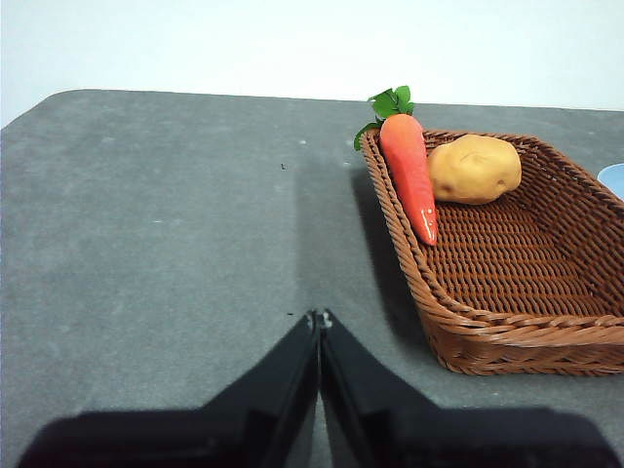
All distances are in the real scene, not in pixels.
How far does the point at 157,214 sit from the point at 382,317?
0.217 m

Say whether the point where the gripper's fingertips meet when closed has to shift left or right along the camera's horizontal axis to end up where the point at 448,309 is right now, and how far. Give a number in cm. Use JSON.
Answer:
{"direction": "right", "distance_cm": 6.6}

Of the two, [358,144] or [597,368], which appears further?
[358,144]

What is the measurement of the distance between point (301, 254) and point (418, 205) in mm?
105

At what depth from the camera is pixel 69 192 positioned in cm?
40.7

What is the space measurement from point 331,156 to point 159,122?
0.781 feet

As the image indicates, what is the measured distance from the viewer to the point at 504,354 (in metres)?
0.242

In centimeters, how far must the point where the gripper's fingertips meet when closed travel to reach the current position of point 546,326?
14.1

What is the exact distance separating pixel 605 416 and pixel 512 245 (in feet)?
0.516

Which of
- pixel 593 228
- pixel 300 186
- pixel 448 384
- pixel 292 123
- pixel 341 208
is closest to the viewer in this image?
pixel 448 384

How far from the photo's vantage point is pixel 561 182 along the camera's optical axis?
402 mm

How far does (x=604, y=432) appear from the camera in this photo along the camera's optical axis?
0.244 meters

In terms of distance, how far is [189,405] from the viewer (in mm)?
236

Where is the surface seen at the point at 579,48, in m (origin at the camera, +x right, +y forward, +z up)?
(0.430, 0.734, 0.308)

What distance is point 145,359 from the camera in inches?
10.16

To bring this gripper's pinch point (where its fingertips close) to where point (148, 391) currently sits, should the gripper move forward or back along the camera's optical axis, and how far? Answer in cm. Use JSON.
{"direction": "forward", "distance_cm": 10.8}

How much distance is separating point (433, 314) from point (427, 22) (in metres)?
0.592

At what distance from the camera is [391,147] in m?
0.404

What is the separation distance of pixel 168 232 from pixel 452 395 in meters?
0.249

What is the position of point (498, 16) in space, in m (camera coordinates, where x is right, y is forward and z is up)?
(0.276, 0.687, 0.338)

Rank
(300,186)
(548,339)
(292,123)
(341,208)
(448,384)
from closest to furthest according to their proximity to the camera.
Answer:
(548,339), (448,384), (341,208), (300,186), (292,123)

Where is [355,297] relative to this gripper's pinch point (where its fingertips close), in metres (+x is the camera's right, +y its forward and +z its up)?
(0.026, 0.186, -0.019)

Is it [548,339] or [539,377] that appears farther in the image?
[539,377]

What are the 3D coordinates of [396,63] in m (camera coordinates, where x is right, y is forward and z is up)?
(0.123, 0.710, 0.273)

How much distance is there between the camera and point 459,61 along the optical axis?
0.721 m

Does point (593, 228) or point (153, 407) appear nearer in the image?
point (153, 407)

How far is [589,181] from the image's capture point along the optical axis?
37.7cm
